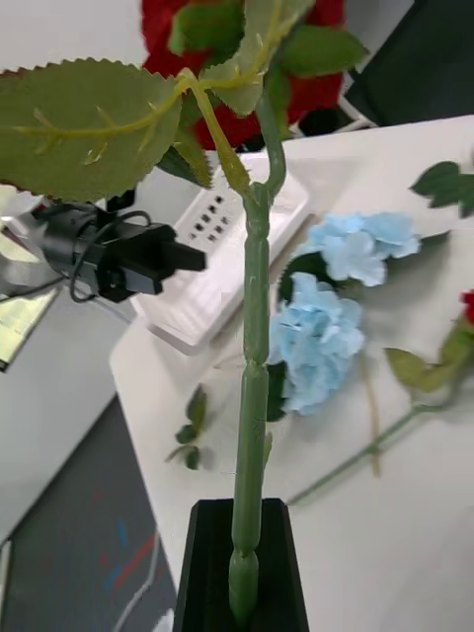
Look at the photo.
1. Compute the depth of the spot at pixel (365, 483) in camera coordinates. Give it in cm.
36.6 centimetres.
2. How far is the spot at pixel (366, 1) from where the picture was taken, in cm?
249.9 centimetres.
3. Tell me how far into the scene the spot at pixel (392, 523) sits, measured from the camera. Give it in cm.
33.1 centimetres.
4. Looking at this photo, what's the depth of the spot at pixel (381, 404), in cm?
39.7 centimetres.
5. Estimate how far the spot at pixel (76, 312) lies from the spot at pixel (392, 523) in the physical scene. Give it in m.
2.347 metres.
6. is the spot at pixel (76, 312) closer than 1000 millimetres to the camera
No.
